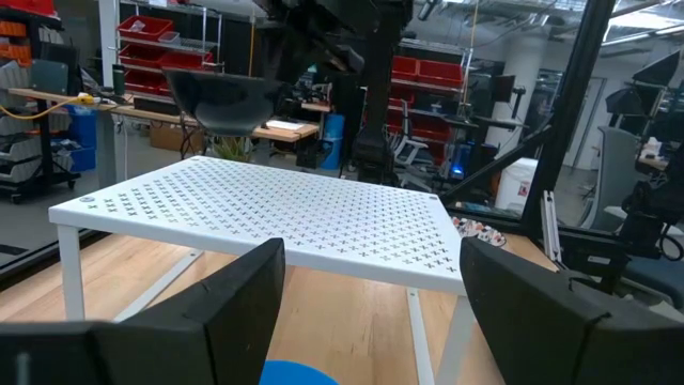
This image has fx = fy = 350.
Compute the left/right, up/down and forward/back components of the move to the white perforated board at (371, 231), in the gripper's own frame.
Right 1.1 cm, down 7.2 cm, forward 16.7 cm
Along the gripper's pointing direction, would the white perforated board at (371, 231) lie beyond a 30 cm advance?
No
